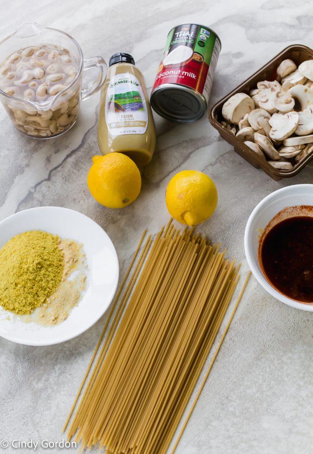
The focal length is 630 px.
What is the distance between the camera and the yellow lemon at pixel (114,180) (inches)? A rough figure will do. Write numbers in words. -> Twenty-nine inches.
How far into the scene is the dry spaghetti, counting from the camera (inches)? A rough figure will do. Write numbers in words. -> Twenty-nine inches.
Tell me the distance from the viewpoint to the can of coconut milk. Use inches. A rough figure will do. Write numbers in words. -> Thirty inches.
Quick check: how far is the yellow lemon at pixel (114,180) from point (118,9) (inches)? A rough figure will do. Write numbers in words. -> Twelve inches.
The metal can lid at pixel (178,103) and the can of coconut milk at pixel (185,73): distance (inches)? A rough figure will do. Write numbers in words. -> Two inches.
